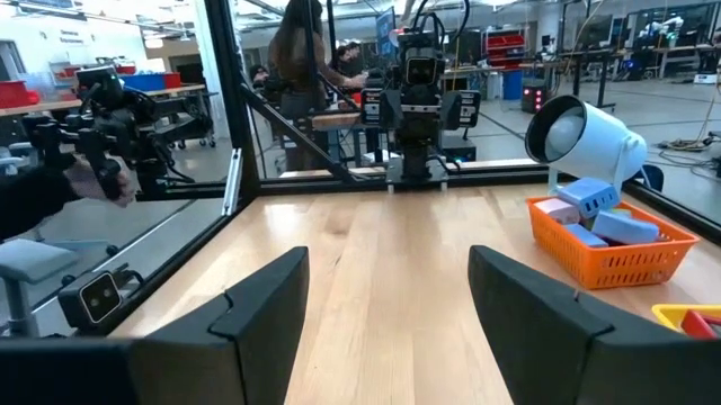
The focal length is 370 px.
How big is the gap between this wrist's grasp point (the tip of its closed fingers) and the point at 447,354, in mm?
256

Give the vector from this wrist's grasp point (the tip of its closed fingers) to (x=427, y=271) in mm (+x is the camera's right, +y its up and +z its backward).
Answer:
(76, -71, -350)

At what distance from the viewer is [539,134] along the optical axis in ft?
1.975

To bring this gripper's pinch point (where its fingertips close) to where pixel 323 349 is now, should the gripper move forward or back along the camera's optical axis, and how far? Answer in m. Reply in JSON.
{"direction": "forward", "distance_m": 0.237}

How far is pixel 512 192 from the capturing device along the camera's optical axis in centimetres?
68.8

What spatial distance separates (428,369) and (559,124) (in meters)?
0.442

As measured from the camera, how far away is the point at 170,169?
33.47 inches

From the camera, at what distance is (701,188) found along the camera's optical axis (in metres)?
2.714

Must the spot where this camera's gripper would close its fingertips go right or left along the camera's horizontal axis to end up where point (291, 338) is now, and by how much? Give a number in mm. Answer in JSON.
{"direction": "left", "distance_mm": 26}

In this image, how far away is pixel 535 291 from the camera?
0.243 ft

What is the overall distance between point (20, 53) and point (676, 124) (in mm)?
7142

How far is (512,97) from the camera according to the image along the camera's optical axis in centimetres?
567.3

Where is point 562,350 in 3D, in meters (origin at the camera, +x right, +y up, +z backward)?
(0.037, -0.027, -0.065)

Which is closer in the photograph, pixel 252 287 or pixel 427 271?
pixel 252 287

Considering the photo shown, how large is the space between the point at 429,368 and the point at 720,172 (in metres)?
3.892

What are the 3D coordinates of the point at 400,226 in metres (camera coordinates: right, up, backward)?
(0.067, -0.042, -0.591)

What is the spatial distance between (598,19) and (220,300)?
6488mm

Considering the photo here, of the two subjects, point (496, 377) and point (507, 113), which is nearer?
point (496, 377)

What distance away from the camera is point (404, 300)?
406 mm

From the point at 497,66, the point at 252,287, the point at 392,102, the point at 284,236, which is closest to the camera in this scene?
the point at 252,287

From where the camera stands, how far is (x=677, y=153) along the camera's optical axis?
137.63 inches

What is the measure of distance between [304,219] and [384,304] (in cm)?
29.5

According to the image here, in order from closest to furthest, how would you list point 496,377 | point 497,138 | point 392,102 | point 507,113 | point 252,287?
point 252,287, point 496,377, point 392,102, point 497,138, point 507,113

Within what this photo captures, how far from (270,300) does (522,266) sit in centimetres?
6.0

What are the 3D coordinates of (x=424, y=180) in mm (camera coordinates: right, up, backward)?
(132, 40, -740)

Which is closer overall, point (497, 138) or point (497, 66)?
point (497, 138)

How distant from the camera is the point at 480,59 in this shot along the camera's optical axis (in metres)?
5.406
